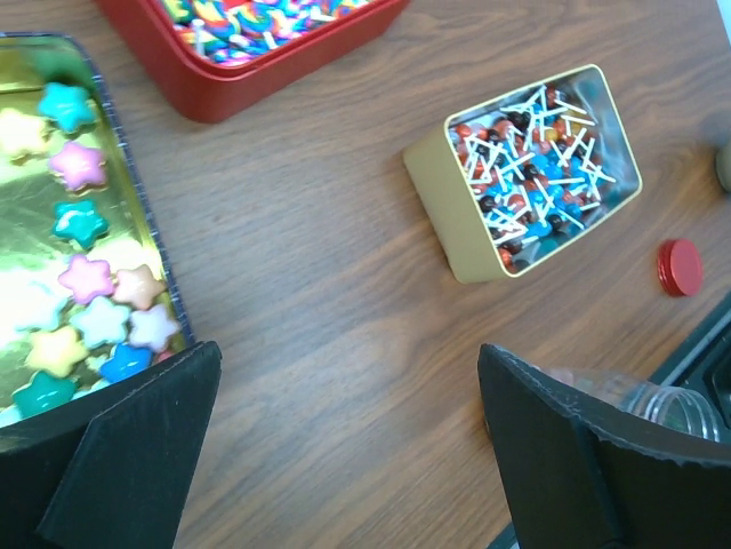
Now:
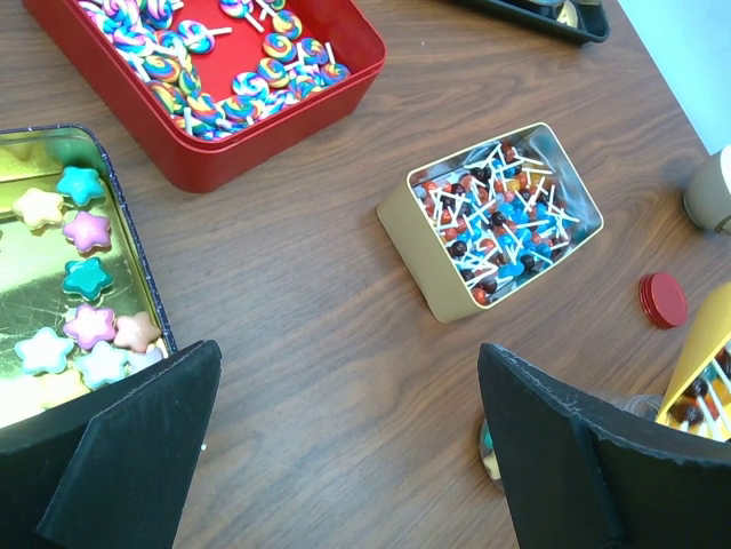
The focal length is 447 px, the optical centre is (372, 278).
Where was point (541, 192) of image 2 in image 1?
[580, 145]
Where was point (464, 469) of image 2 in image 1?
[469, 433]
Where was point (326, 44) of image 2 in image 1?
out of view
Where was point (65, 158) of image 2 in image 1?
[47, 71]
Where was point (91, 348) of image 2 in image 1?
[88, 303]
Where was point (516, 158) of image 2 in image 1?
[558, 103]
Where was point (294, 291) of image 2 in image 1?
[309, 243]
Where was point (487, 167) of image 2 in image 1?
[526, 112]
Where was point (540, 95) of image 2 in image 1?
[589, 27]
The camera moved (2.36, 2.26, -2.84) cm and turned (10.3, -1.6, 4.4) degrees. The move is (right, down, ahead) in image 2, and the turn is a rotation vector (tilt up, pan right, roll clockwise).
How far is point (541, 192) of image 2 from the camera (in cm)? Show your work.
Match in image 1: (580, 145)
Lens distortion: small
Corrected for the turn = (580, 145) rotated by (-10.3, 1.6, -4.4) degrees = (579, 212)
Parallax in x = 579 - 541 = 38 px
Pixels from centre = 579 - 372 = 207 px
Depth = (focal length * move right - pixels from centre * move ahead) / parallax = (447 * 2.36 - 207 * (-2.84)) / 38 = (1054.92 - (-587.88)) / 38 = 1642.8 / 38 = 43.2 cm
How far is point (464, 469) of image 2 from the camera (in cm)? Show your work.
Match in image 1: (469, 433)
Lens distortion: small
Corrected for the turn = (469, 433) rotated by (-10.3, 1.6, -4.4) degrees = (507, 522)
Parallax in y = 522 - 469 = 53 px
Pixels from centre = 522 - 278 = 244 px
Depth = (focal length * move down - pixels from centre * move ahead) / parallax = (447 * 2.26 - 244 * (-2.84)) / 53 = (1010.22 - (-692.96)) / 53 = 1703.18 / 53 = 32.1 cm
